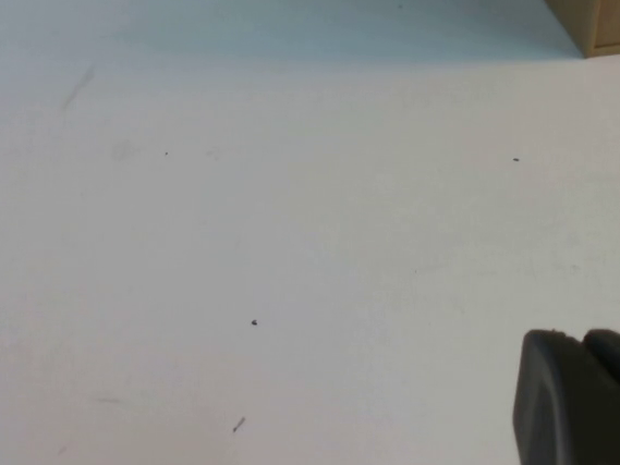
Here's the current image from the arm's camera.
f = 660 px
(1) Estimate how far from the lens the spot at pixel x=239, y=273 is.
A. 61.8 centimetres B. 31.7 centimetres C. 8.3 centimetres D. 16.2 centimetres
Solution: B
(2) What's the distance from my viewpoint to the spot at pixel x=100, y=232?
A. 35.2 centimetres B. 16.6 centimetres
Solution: A
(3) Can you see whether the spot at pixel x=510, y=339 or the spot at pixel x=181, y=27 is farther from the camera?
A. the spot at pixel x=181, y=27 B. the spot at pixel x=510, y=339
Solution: A
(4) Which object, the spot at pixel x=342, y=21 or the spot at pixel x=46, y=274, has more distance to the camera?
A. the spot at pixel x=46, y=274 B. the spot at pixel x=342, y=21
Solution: B
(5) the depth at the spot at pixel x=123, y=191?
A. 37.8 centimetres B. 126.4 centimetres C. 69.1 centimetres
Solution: A
